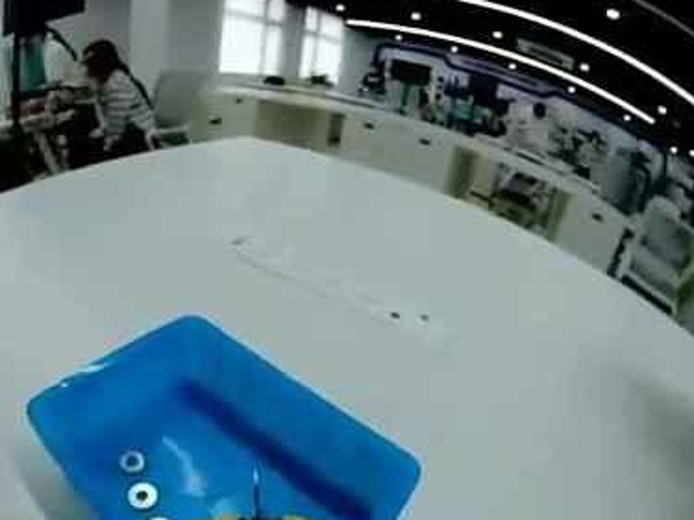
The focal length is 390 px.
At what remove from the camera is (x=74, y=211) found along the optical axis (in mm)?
458

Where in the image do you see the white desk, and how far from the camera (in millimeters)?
(550,411), 310 millimeters

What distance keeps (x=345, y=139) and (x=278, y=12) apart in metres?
3.610

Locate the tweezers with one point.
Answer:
(256, 507)

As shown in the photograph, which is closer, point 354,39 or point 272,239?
point 272,239

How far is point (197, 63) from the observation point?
361.7 cm

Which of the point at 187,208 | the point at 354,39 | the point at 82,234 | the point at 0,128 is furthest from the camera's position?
the point at 354,39

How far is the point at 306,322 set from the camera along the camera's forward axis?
34.2cm

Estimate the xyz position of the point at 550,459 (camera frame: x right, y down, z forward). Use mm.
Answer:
(175, 147, 258)

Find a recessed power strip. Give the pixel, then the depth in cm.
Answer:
(335, 297), 39.1 cm

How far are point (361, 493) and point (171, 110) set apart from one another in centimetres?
241.6

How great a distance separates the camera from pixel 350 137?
2.628 meters

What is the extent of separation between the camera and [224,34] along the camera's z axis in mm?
4278

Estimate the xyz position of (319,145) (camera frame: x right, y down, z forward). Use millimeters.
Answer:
(-236, -1151, 3820)

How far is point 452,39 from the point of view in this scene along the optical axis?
4.958 m

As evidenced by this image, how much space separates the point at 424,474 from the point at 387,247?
343 mm

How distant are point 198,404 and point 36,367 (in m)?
0.135

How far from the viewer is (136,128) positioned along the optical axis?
1738 mm

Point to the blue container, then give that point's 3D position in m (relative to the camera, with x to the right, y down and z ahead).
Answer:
(385, 454), at (0.023, 0.094, 0.178)

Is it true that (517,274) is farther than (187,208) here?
Yes

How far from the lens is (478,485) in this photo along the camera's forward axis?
0.739ft
